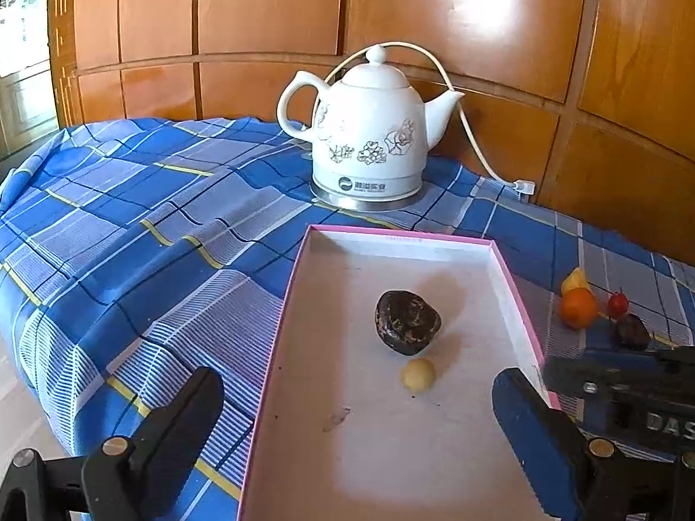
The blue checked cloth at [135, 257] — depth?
approximately 327 mm
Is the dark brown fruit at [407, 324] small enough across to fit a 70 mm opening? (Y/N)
Y
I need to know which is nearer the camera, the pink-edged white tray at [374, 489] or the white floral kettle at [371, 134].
the pink-edged white tray
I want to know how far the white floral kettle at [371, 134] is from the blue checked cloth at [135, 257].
approximately 289 mm
